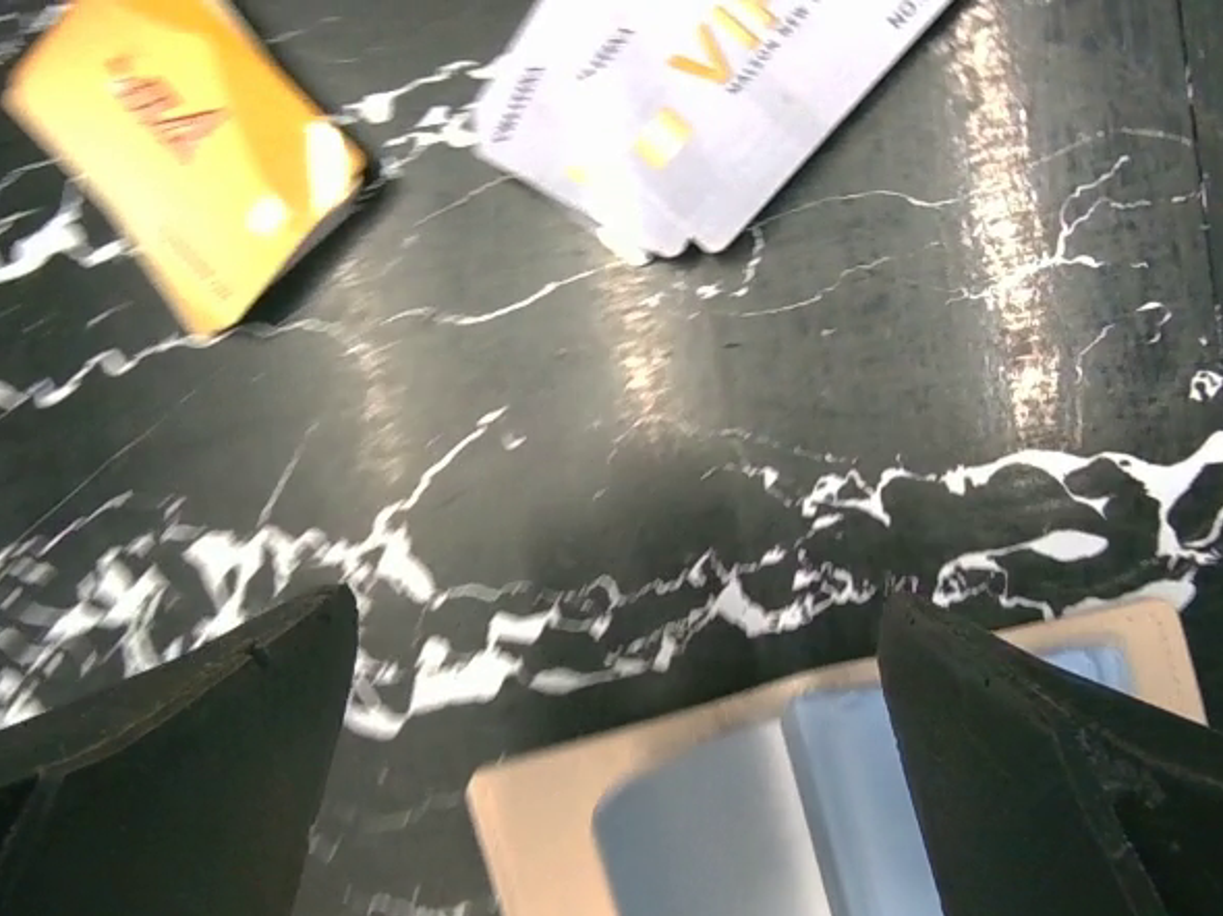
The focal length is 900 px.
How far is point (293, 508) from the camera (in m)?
0.231
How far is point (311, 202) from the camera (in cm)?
21.1
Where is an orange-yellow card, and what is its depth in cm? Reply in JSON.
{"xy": [212, 160], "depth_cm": 21.5}
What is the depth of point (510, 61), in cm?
19.9
